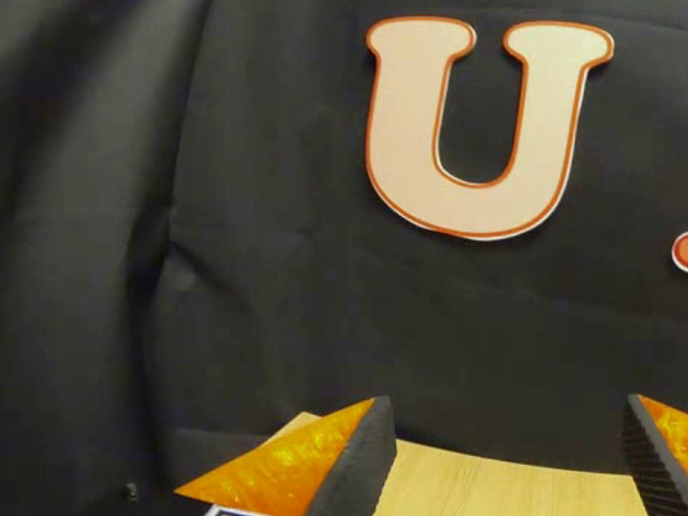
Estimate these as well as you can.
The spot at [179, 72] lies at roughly 62 cm from the camera.
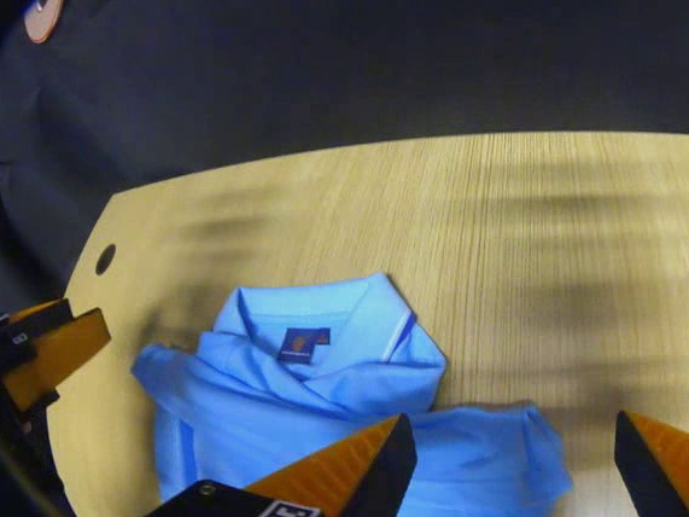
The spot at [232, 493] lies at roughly 9 cm from the camera.
